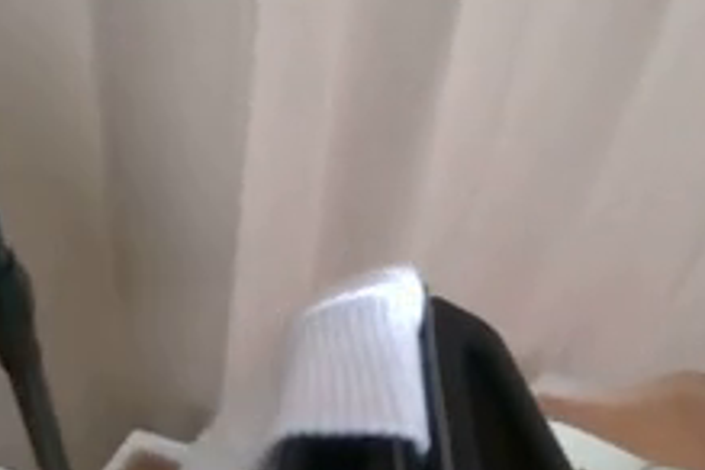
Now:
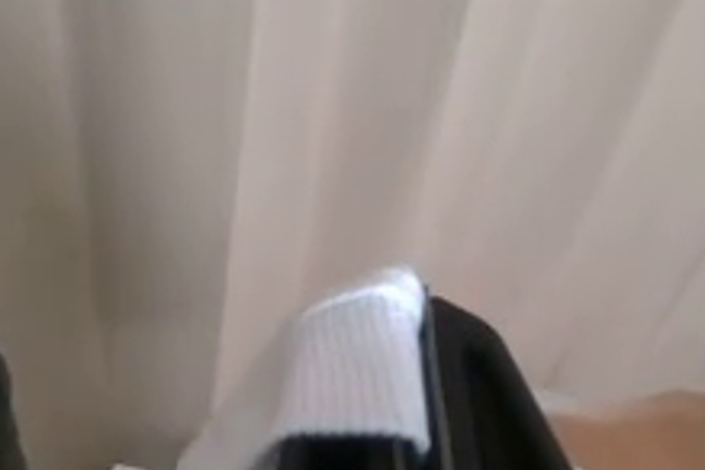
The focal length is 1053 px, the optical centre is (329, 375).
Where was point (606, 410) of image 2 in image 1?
[615, 392]
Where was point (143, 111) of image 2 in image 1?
[160, 72]
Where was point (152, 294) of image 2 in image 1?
[170, 258]
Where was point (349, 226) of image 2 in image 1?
[358, 191]
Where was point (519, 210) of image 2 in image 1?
[523, 177]
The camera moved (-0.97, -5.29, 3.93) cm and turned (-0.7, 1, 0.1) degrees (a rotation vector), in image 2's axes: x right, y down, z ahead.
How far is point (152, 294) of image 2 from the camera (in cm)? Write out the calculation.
In image 1: (170, 258)
Lens distortion: small
With the camera's turn undone = (170, 258) rotated by (0.7, -1, -0.1) degrees = (151, 245)
Disparity in y = 245 - 294 = -49 px
Pixels from centre = 245 - 375 = -130 px
Depth = (focal length * move down - pixels from centre * move ahead) / disparity = (1053 * (-5.29) - (-130) * 3.93) / (-49) = (-5570.37 - (-510.9)) / (-49) = -5059.47 / (-49) = 103.3 cm
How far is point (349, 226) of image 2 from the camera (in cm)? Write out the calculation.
In image 1: (358, 191)
Lens distortion: small
With the camera's turn undone = (358, 191) rotated by (0.7, -1, -0.1) degrees = (339, 178)
Disparity in y = 178 - 226 = -48 px
Pixels from centre = 178 - 375 = -197 px
Depth = (focal length * move down - pixels from centre * move ahead) / disparity = (1053 * (-5.29) - (-197) * 3.93) / (-48) = (-5570.37 - (-774.21)) / (-48) = -4796.16 / (-48) = 99.9 cm
